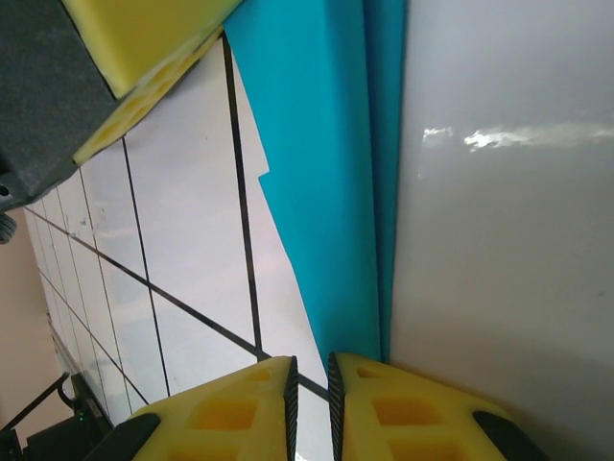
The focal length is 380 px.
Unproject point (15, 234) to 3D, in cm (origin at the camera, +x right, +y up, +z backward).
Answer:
(-44.9, 0.0, -57.9)

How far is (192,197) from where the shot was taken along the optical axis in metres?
0.14

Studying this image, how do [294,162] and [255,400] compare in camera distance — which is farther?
[294,162]

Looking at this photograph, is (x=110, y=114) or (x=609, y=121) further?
(x=110, y=114)

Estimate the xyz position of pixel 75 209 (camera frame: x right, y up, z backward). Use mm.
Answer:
(-182, 19, -296)

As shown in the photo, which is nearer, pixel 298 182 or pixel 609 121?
pixel 609 121

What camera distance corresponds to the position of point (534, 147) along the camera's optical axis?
5.5 cm

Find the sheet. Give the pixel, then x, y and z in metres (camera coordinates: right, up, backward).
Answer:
(326, 173), at (0.004, 0.013, -0.081)

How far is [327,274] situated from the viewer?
89mm

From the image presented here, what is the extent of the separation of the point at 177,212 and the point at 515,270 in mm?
128

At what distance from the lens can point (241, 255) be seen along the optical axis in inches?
4.85

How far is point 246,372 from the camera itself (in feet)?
0.26

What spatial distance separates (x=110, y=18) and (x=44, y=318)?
72.9 centimetres

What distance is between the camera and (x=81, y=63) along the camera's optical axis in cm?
7.0

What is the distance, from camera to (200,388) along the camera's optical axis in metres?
0.07

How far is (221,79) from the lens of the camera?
0.362 feet

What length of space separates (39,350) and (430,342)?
77.4cm

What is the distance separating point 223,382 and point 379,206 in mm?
47
